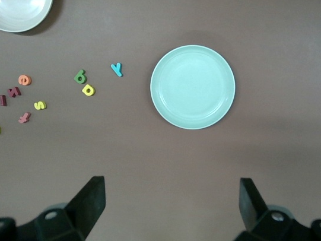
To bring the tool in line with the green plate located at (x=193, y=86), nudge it right.
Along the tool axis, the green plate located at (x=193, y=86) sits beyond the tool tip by 0.402 metres.
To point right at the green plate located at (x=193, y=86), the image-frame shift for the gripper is up.
